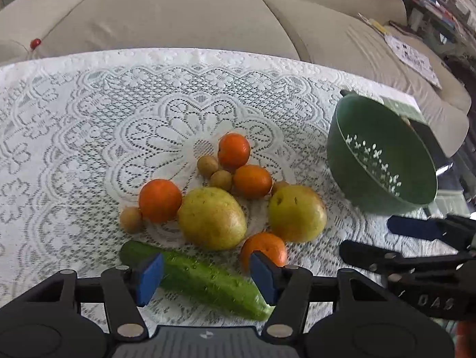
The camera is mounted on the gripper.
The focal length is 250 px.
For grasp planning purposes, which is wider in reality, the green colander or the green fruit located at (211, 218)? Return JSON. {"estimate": "green colander"}
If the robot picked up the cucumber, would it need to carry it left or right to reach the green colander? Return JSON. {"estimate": "right"}
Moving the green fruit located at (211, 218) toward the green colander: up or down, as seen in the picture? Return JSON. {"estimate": "up"}
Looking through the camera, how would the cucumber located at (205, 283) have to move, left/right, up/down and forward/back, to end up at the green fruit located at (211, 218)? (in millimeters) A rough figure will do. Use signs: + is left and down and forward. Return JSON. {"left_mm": -5, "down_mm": -57, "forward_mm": 11}
